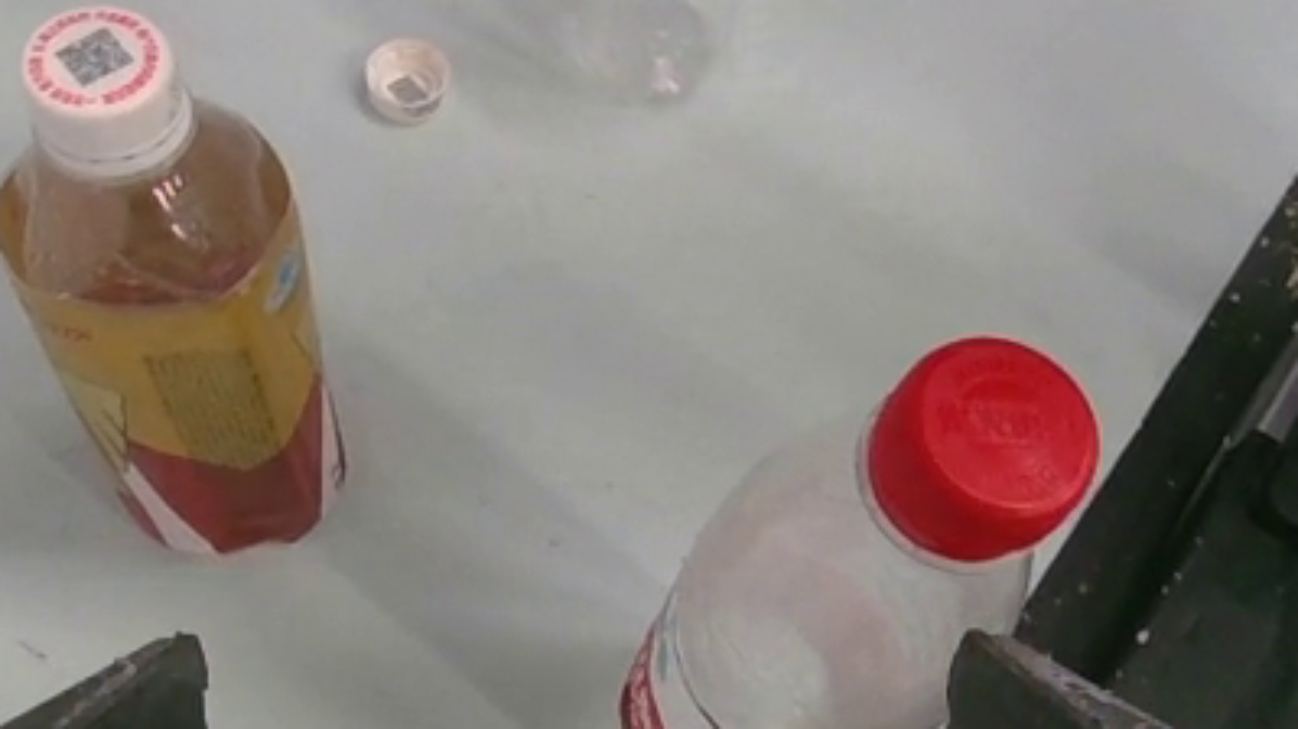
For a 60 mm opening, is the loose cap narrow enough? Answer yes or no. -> yes
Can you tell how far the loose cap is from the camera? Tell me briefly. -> The distance between the lens and the loose cap is 477 mm.
